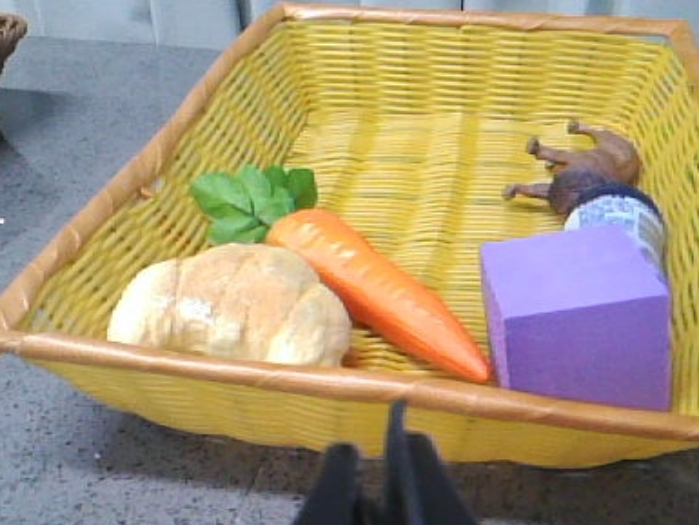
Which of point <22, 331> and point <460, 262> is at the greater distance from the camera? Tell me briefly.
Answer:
Point <460, 262> sits farther back.
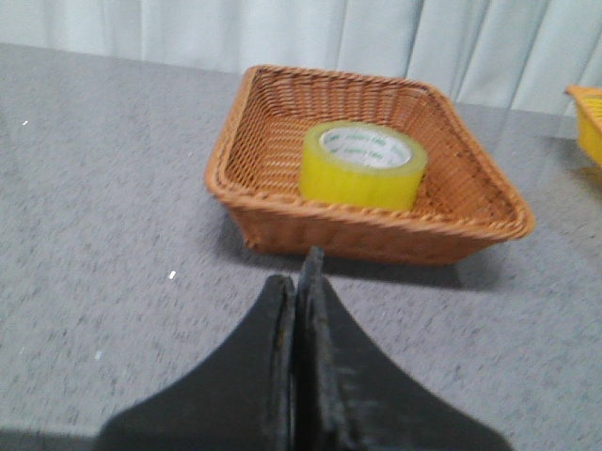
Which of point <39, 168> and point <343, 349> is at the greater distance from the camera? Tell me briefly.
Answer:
Point <39, 168> sits farther back.
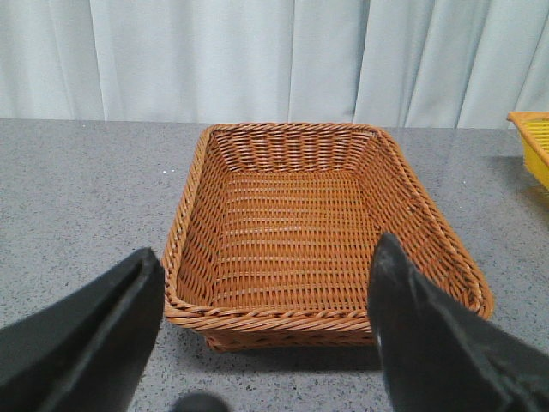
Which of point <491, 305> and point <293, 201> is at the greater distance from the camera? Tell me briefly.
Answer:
Point <293, 201> sits farther back.
